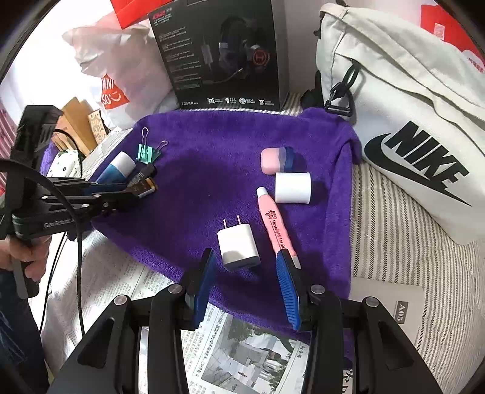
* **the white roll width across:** 1.2 inches.
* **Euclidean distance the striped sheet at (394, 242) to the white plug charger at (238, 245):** 6.0 inches.
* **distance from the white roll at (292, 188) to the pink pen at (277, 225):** 1.4 inches.
